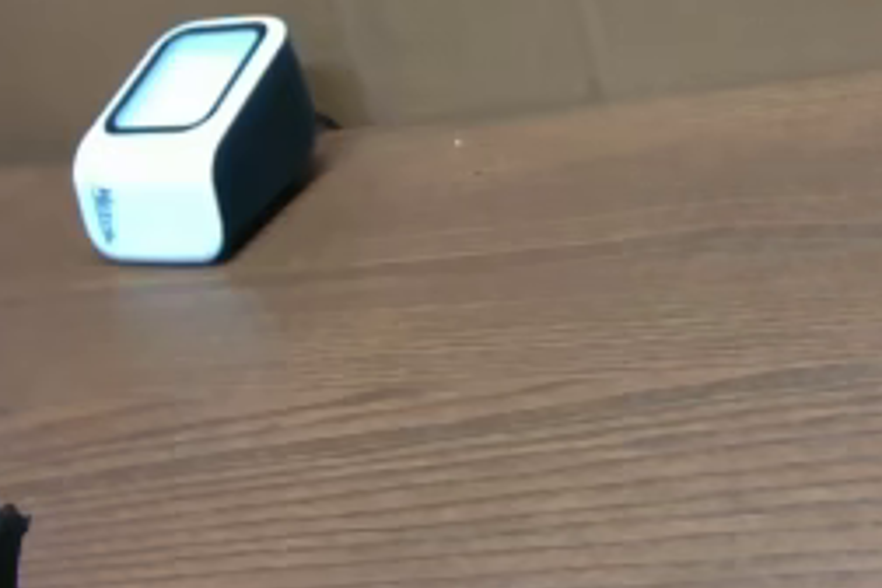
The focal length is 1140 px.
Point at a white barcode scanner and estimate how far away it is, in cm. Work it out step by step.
Position in the image: (190, 162)
Edge pixels: (82, 140), (313, 140)
Size in the image = 313 - 82 = 231 px
Physical size ~ 11.6 cm
Distance from the camera = focal length * physical size / size in the image = 1140 * 11.6 / 231 = 57.2 cm
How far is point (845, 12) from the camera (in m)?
0.614
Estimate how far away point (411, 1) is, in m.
0.662
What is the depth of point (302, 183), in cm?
64.1
